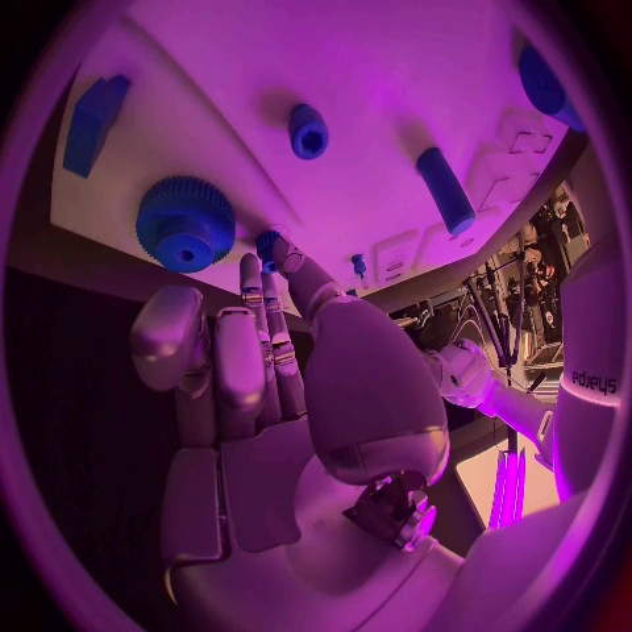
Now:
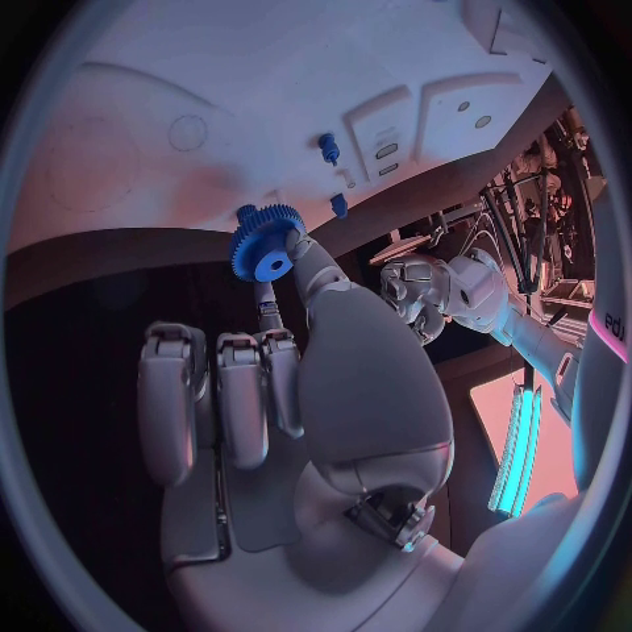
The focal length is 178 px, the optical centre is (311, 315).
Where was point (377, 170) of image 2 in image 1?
[385, 277]
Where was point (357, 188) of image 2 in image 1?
[366, 287]
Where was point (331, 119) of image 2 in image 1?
[364, 246]
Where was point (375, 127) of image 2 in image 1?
[392, 253]
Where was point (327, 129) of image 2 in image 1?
[359, 251]
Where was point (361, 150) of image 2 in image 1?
[378, 266]
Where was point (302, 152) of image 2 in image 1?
[338, 262]
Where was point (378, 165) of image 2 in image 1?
[387, 274]
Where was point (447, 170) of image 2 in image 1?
[436, 272]
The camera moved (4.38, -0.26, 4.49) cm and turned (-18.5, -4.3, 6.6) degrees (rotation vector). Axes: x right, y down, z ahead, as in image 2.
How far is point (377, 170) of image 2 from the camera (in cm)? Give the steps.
In image 1: (385, 277)
Lens distortion: too large to triangulate
Depth by eye: about 16.9 cm
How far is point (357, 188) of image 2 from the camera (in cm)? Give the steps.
In image 1: (366, 287)
Lens distortion: too large to triangulate
Depth by eye: about 21.4 cm
